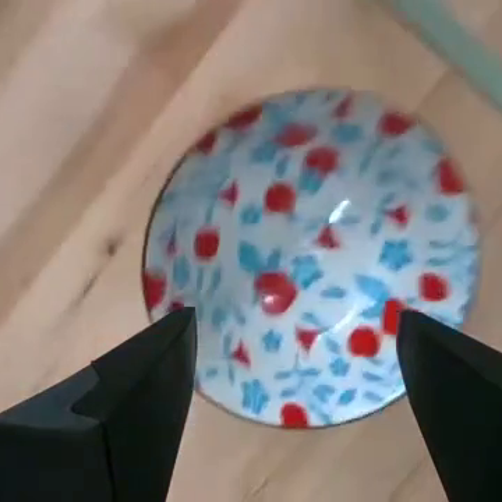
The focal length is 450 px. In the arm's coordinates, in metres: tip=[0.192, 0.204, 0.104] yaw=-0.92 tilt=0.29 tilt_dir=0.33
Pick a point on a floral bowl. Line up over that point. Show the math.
Floral bowl: at (313, 251)
Where the gripper would land: (270, 283)
Gap right in the image ≈ 0.018 m
Gap up in the image ≈ 0.014 m
Image right, in the arm's axes = (cos(yaw), sin(yaw)) = (cos(-0.92), sin(-0.92)) = (0.606, -0.796)
Image up, in the arm's axes = (-sin(yaw), cos(yaw)) = (0.796, 0.606)
Move = gap right × image right + gap up × image up = 0.018 × (0.606, -0.796) + 0.014 × (0.796, 0.606) = (0.022, -0.006) m
New position = tip + move = (0.192, 0.204) + (0.022, -0.006) = (0.214, 0.198) m
Length of the move = √(0.022² + (-0.006)²) = 0.023 m
Already lined up (within 0.02 m)? 0.023 ≥ 0.02, so no
